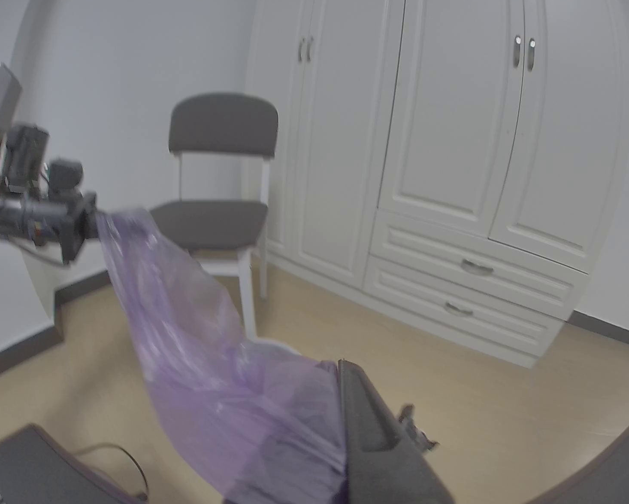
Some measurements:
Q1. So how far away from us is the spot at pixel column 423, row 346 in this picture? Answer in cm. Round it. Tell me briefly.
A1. 76 centimeters.

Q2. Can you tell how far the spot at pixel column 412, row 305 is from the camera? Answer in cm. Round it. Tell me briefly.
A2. 83 centimeters, roughly.

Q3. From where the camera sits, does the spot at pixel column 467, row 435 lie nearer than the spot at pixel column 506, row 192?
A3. Yes

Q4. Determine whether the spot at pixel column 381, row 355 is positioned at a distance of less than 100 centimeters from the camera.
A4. Yes

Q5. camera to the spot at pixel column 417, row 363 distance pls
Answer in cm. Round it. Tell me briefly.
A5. About 69 centimeters from the camera.

